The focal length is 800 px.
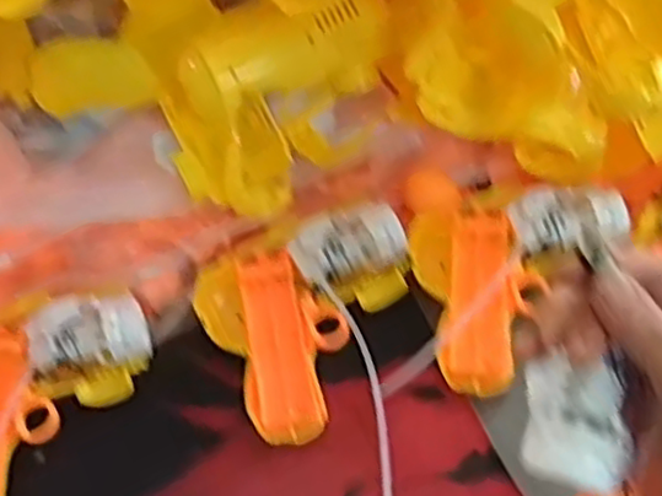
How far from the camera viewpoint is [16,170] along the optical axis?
0.479 m

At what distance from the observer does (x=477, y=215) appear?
51.2cm

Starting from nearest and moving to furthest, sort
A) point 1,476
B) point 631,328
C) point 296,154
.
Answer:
point 631,328 → point 1,476 → point 296,154

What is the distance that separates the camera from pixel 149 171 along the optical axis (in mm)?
501

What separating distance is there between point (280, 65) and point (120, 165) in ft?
0.383

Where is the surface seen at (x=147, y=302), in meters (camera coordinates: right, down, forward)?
(-0.117, 0.035, 0.510)

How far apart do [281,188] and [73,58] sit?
0.149 meters

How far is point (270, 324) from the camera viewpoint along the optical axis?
48.4 centimetres

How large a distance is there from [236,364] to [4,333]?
14.2 cm

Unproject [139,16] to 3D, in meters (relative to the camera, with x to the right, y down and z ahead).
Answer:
(-0.117, -0.141, 0.487)

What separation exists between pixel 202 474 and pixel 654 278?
0.290 meters

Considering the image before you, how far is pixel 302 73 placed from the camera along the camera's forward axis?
1.584 feet

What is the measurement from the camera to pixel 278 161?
509 mm

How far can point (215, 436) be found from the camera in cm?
48.3

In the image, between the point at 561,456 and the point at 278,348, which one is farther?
the point at 278,348

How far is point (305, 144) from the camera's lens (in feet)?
1.678

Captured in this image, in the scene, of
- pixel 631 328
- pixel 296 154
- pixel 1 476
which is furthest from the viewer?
pixel 296 154

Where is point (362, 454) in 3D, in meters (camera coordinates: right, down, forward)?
(0.019, 0.120, 0.466)

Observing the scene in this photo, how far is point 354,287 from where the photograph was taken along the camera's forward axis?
50.5 centimetres

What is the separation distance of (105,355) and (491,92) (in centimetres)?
28.5

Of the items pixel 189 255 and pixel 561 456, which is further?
pixel 189 255

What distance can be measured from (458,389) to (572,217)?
0.131 metres

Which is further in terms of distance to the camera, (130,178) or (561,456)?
(130,178)
